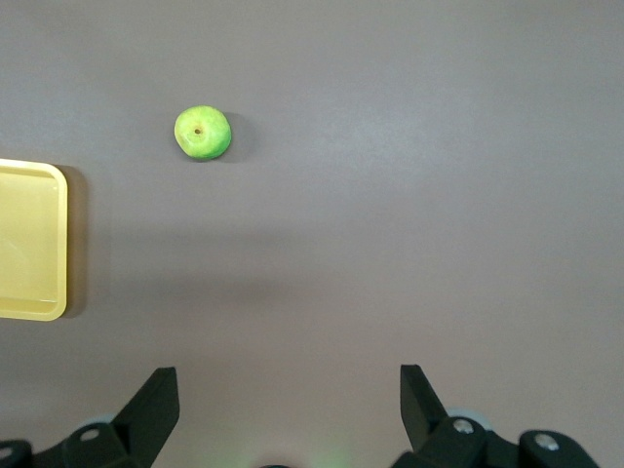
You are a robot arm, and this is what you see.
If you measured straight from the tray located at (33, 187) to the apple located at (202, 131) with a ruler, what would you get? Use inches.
Around 12.6in.
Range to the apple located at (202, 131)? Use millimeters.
That's 556mm.
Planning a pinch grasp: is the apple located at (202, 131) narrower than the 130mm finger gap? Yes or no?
yes
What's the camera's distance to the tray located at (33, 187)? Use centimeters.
It's about 62.5cm away.
